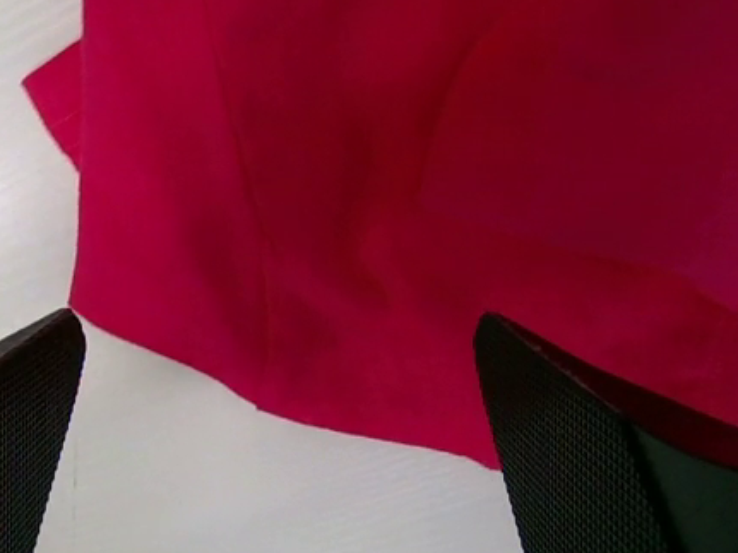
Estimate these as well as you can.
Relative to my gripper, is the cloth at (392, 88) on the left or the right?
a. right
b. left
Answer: a
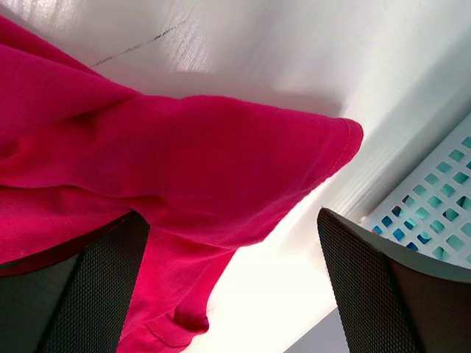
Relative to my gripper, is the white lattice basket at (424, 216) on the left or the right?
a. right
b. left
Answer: a
